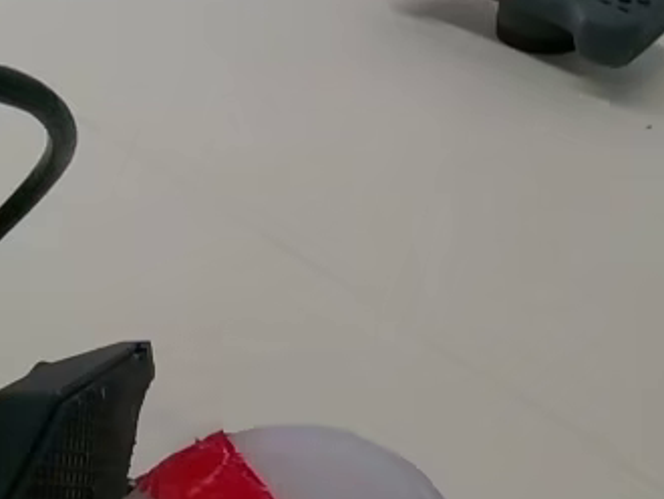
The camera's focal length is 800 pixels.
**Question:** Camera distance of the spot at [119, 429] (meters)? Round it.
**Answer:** 0.09 m

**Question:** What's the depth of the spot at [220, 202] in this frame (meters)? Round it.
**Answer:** 0.42 m

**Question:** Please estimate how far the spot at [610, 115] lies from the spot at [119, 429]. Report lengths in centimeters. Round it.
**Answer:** 47 cm

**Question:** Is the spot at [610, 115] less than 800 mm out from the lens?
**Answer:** Yep

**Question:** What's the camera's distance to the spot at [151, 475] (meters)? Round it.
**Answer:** 0.08 m

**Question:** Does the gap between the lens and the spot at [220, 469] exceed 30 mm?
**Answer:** Yep

